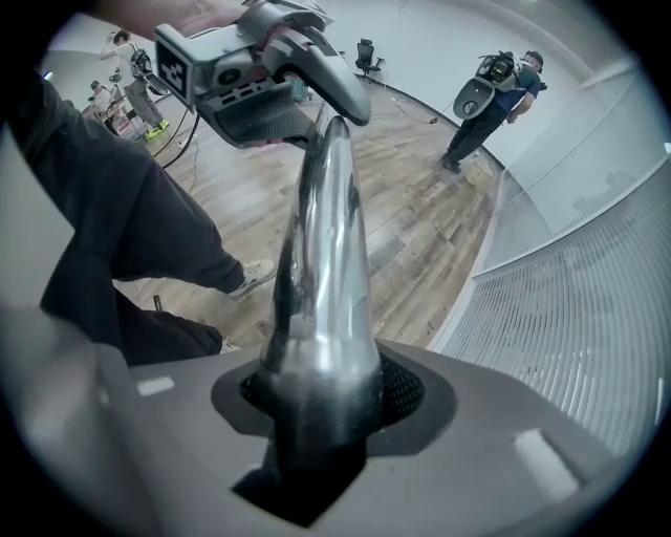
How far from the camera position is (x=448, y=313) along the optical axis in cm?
80.9

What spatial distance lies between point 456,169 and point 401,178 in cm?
101.2

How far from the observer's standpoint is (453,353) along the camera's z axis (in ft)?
1.88

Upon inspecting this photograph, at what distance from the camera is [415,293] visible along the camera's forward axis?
824 mm

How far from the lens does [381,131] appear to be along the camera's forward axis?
1.46 meters

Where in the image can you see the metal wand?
(320, 241)

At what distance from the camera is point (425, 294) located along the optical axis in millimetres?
831

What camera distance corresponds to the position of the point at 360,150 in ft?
4.04

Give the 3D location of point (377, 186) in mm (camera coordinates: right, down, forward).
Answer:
(326, -564, 1082)

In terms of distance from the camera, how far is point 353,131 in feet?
4.46

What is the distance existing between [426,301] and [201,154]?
2.05m

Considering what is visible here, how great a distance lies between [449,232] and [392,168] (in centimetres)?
70.6

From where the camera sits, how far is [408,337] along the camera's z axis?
73.3 centimetres

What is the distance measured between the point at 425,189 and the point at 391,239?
27.34 inches

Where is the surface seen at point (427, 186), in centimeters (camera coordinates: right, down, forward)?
(82.0, -67.2, 119.9)

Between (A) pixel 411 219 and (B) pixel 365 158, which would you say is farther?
(B) pixel 365 158

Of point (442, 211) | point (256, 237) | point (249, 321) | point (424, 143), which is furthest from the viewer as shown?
point (424, 143)

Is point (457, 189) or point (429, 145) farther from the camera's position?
point (429, 145)
